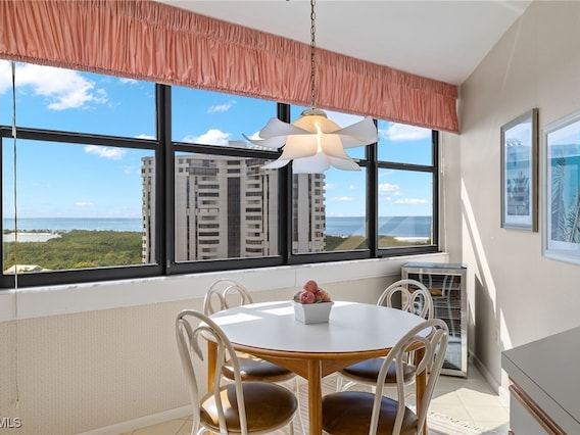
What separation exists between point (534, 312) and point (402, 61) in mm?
2199

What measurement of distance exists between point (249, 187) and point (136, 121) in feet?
3.15

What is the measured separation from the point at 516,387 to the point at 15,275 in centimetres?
239

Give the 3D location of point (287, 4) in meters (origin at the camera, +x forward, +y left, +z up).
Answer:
(2.60, 0.02, 1.31)

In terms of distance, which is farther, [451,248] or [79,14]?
[451,248]

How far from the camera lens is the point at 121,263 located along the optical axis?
8.90 feet

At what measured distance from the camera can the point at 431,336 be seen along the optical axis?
2050 millimetres

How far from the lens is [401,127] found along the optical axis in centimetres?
418

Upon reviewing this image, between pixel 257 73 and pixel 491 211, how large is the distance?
2.14 meters

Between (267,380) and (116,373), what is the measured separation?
0.96 m

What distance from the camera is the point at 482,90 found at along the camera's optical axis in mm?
3620

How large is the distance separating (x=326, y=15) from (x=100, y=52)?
1426 mm

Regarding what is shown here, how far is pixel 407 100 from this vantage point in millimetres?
3863

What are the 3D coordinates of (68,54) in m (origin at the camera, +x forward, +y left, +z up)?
(2.30, 1.23, 0.90)

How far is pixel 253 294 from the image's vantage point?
10.1 ft

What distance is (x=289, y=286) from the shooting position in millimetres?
3241

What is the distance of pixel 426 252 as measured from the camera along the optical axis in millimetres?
4324

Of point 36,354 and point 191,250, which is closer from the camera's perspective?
point 36,354

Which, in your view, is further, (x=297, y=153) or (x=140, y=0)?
(x=140, y=0)

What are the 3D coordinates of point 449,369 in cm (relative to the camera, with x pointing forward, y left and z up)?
(352, -132, -125)

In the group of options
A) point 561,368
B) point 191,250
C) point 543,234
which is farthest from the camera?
point 191,250

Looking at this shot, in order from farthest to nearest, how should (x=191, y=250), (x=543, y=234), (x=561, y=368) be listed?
1. (x=191, y=250)
2. (x=543, y=234)
3. (x=561, y=368)

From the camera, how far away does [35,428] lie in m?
2.27
